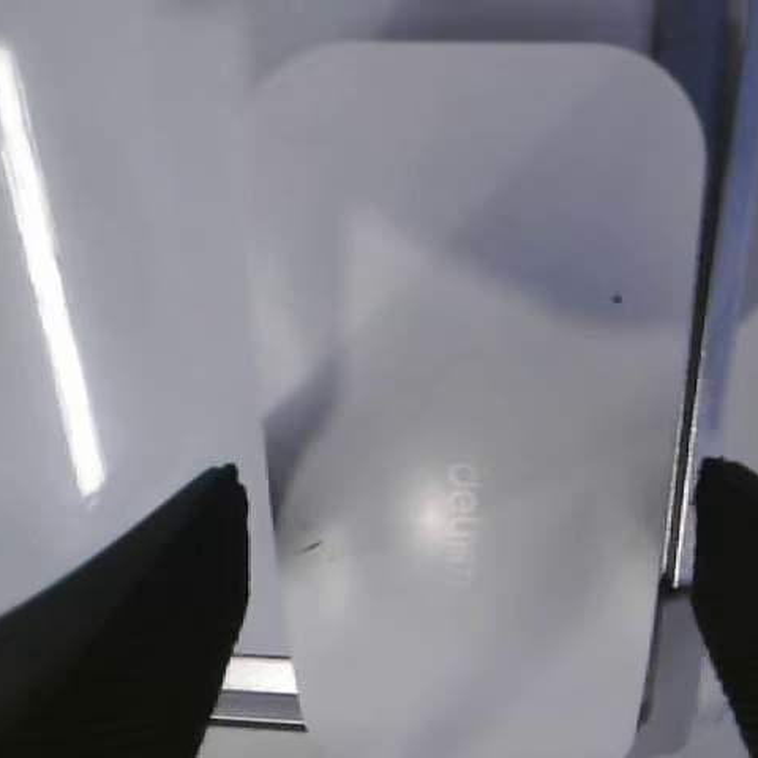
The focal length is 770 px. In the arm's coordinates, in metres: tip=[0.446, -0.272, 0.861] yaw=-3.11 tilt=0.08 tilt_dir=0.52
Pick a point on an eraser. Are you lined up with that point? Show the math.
Eraser: at (479, 395)
Going straight down, the gripper lands at: (467, 506)
Offset right in the picture ≈ 0.002 m
Offset up in the picture ≈ 0.019 m
Picture right, in the arm's axes = (cos(yaw), sin(yaw)) = (cos(-3.11), sin(-3.11)) = (-1.000, -0.032)
Picture up, in the arm's axes = (-sin(yaw), cos(yaw)) = (0.032, -1.000)
Move = offset right · picture right + offset up · picture up = 0.002 · (-1.000, -0.032) + 0.019 · (0.032, -1.000) = (-0.001, -0.019) m
New position = tip + move = (0.446, -0.272) + (-0.001, -0.019) = (0.445, -0.291) m
Length of the move = √((-0.001)² + (-0.019)²) = 0.019 m
Lined up (within 0.02 m)? 0.019 < 0.02, so yes
